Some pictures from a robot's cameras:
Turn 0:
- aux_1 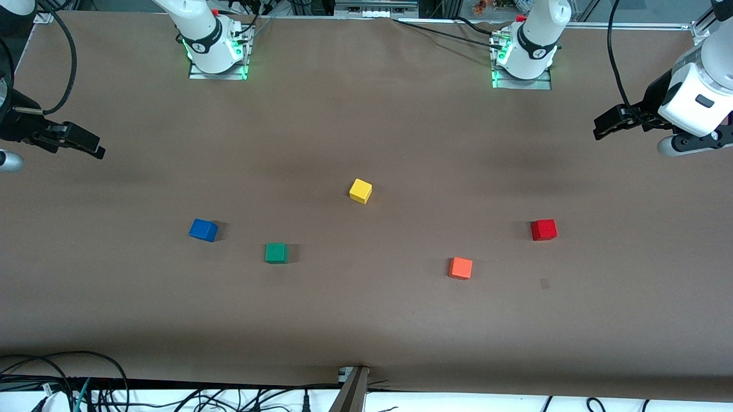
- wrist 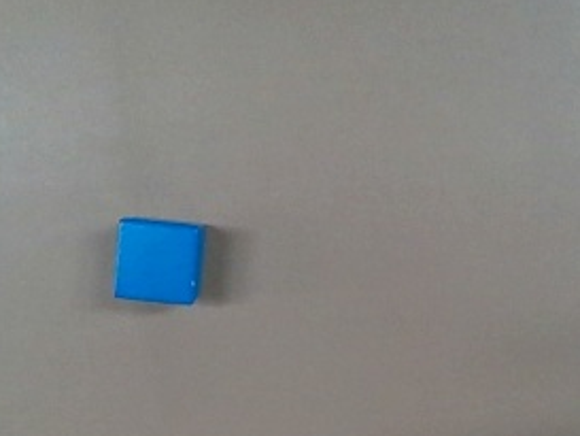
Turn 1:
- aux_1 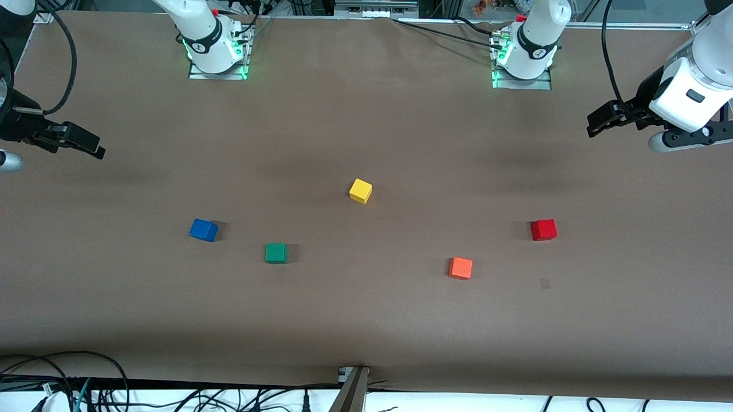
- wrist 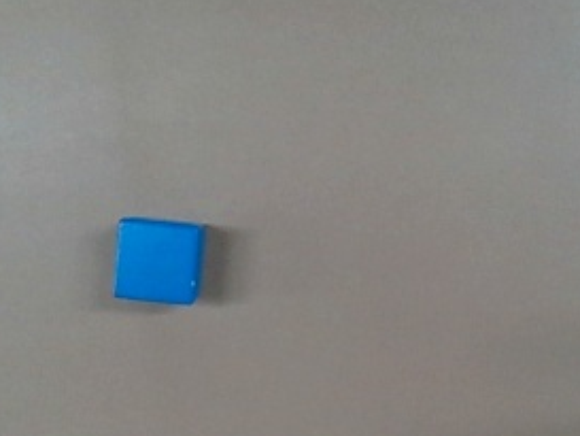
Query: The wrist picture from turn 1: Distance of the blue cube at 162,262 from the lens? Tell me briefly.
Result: Close to 51.0 cm.
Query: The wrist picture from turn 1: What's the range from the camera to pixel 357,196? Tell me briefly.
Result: 55.0 cm or so.
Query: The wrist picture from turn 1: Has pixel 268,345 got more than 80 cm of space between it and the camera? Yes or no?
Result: no
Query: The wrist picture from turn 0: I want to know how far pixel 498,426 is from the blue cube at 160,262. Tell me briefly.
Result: It comes to 25.4 cm.
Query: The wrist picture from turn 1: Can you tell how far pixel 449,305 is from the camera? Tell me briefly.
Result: Roughly 55.1 cm from the viewpoint.
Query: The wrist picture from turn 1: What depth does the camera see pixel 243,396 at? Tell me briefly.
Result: Close to 55.4 cm.
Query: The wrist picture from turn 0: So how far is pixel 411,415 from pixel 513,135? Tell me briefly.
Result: Roughly 19.7 cm.
